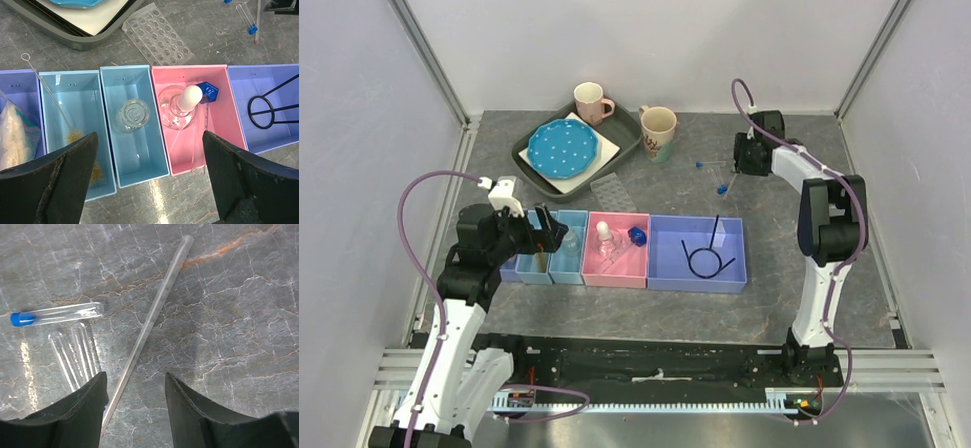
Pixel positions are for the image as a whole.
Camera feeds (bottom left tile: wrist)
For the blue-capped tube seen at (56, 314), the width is 1.3 centimetres.
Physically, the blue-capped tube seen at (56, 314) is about 8.3 centimetres in length.
